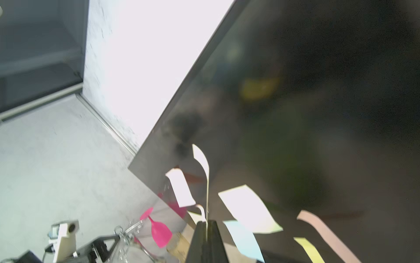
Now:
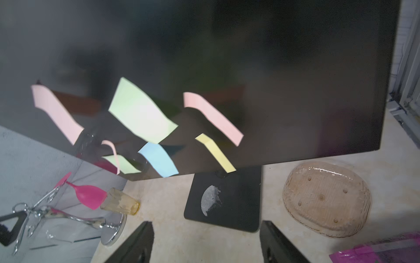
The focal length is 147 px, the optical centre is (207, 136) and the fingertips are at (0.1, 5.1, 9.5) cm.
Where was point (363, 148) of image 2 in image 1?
out of view
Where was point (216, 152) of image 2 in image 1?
[315, 257]
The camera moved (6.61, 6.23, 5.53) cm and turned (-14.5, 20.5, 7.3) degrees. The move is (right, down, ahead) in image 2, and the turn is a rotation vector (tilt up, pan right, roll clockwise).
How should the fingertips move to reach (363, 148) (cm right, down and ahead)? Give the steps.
In image 1: out of view, so can't triangulate
Depth ≈ 16.8 cm
Right of the camera = (x - centre x) × depth / focal length = (363 - 207) × 16.8 / 147 = 17.8 cm
Down from the camera = (y - centre y) × depth / focal length = (148 - 136) × 16.8 / 147 = 1.4 cm
Offset = (right, down, depth) - fingertips = (17.8, 1.4, 16.8) - (0.1, 5.1, 9.5) = (17.7, -3.7, 7.3) cm
Between the fingers? no
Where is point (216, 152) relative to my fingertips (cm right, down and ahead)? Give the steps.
In image 1: (315, 257)
Lens distortion: small, but non-square pixels can throw off triangulation
Depth ≈ 23.4 cm
Right of the camera ≈ 1.4 cm
Down from the camera ≈ 2.4 cm
Offset = (right, down, depth) - fingertips = (1.4, 2.4, 23.4) - (0.1, 5.1, 9.5) = (1.3, -2.7, 13.9) cm
Between the fingers? no
